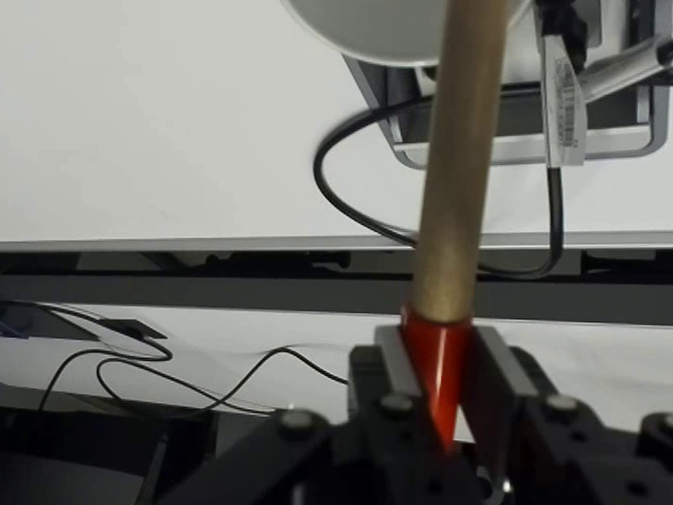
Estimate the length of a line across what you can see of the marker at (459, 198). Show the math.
Physical size ~ 1.4 cm
Endpoints: (422, 193), (484, 202)
Size in pixels = sqrt((484 - 422)**2 + (202 - 193)**2) = 63 px
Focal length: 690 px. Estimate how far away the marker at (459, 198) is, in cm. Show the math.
Depth = focal length * physical size / size in pixels = 690 * 1.4 / 63 = 15.3 cm
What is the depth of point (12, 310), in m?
1.054
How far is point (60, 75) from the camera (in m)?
0.469
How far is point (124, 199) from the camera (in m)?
0.627
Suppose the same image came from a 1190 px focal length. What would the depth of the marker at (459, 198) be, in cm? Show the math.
Depth = focal length * physical size / size in pixels = 1190 * 1.4 / 63 = 26.4 cm
